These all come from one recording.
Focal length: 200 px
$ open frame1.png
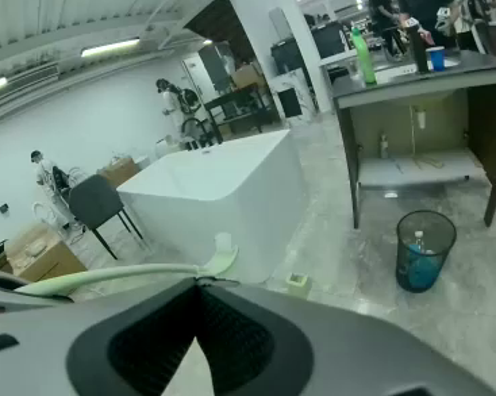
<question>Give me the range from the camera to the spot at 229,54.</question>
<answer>3.97 m.</answer>
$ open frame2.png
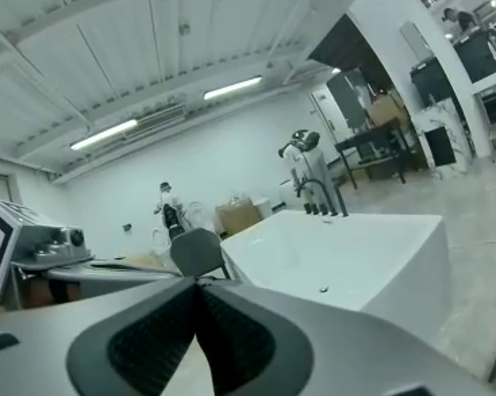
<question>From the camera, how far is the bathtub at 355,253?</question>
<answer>1.21 m.</answer>
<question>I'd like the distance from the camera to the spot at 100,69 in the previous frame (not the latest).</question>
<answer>2.98 m.</answer>
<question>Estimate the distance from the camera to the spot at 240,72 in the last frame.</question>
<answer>3.39 m.</answer>
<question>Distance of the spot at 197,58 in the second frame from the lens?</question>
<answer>2.59 m.</answer>
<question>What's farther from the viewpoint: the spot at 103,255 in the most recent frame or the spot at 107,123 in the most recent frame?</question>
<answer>The spot at 103,255 in the most recent frame.</answer>
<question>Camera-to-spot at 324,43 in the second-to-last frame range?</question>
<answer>2.84 m.</answer>
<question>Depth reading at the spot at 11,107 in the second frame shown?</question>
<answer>1.26 m.</answer>
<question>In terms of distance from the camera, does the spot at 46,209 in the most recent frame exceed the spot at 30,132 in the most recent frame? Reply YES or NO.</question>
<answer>YES.</answer>
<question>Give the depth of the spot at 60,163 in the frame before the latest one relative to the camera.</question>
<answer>2.75 m.</answer>
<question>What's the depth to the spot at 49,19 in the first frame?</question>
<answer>1.18 m.</answer>
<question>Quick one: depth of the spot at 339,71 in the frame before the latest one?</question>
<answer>2.96 m.</answer>
